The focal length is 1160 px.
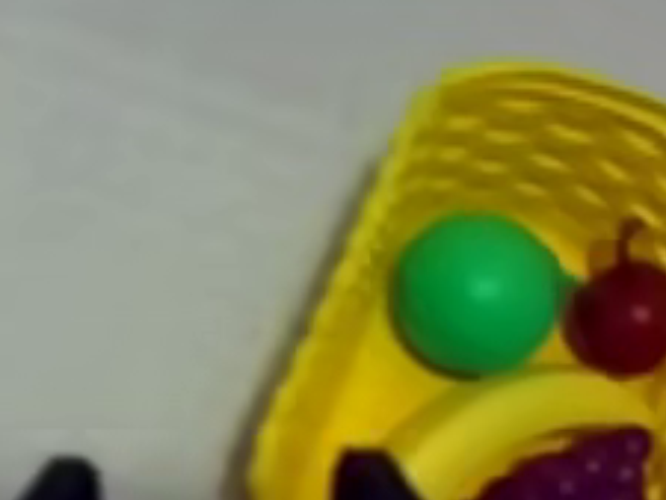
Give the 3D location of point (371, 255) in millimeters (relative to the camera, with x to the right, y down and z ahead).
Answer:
(13, 2, 391)

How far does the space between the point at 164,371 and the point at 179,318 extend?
0.023 metres

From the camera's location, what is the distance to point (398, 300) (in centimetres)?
44.2

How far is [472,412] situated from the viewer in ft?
1.396

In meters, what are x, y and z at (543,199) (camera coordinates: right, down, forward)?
(0.088, -0.021, 0.475)

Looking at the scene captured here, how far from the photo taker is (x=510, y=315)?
1.400 feet

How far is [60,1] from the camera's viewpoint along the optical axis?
0.492 m

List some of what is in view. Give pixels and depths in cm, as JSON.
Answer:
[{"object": "green fruit", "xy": [478, 288], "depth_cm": 42.5}, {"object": "desk", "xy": [119, 116], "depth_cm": 47.8}, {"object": "banana", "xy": [528, 412], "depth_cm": 42.9}, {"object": "small red fruit", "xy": [629, 309], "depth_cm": 45.0}, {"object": "yellow basket", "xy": [584, 102], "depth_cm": 41.5}]

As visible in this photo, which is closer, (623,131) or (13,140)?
(623,131)

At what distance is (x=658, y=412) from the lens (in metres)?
0.467

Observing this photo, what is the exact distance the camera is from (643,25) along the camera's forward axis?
1.824ft

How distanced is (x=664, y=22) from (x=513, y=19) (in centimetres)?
8.5

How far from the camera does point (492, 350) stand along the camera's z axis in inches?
16.95

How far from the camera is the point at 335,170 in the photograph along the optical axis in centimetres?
49.1

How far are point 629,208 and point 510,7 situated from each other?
0.433 ft

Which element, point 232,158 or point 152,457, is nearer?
point 152,457
